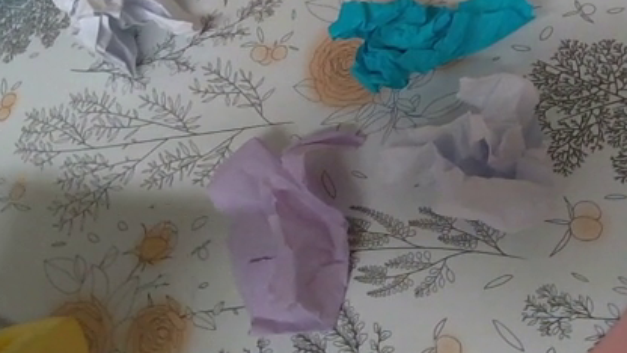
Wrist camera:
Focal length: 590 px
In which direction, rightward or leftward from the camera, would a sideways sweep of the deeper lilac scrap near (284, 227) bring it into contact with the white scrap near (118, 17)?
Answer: Leftward.
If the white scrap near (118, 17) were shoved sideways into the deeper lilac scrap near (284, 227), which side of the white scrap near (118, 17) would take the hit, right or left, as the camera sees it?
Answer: Right.
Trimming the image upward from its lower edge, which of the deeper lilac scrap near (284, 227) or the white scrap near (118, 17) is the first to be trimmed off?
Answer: The deeper lilac scrap.
